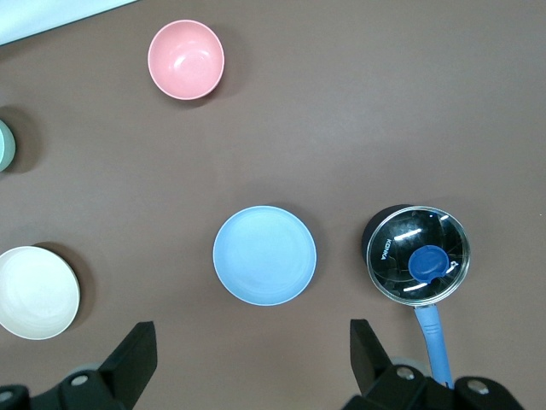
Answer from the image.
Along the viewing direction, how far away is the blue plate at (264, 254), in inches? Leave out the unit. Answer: 24.9
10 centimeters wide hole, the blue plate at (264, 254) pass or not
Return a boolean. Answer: false
